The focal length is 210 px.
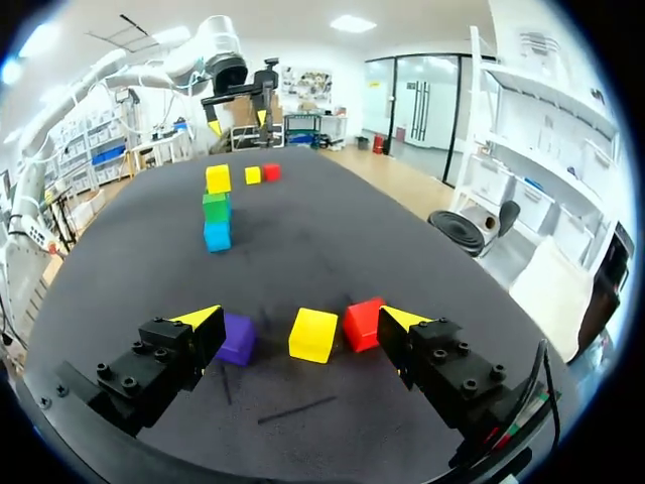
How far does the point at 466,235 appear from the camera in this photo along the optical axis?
0.782 m

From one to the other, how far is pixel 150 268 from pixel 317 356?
22.7 centimetres

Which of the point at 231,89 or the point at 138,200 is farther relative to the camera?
the point at 138,200

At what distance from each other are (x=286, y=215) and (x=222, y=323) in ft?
0.802

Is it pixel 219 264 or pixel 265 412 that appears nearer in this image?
pixel 265 412

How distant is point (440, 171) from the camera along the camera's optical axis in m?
3.113

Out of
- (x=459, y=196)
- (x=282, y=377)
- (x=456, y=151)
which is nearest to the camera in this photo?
(x=282, y=377)

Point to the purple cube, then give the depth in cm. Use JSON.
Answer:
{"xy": [237, 338], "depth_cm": 12.8}

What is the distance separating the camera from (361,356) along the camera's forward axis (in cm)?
14.7

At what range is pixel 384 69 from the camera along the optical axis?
3.446 m

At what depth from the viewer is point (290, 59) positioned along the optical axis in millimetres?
3355

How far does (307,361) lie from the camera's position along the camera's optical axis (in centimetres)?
14.4

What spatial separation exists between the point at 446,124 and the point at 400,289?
382.8 centimetres

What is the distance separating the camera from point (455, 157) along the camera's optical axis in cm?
273.8

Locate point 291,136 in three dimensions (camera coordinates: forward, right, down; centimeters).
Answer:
(394.6, -34.1, -196.8)

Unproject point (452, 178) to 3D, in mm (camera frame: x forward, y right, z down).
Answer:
(2907, 2405, -940)

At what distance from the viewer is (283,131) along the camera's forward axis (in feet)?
12.321

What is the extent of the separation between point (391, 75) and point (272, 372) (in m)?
5.102
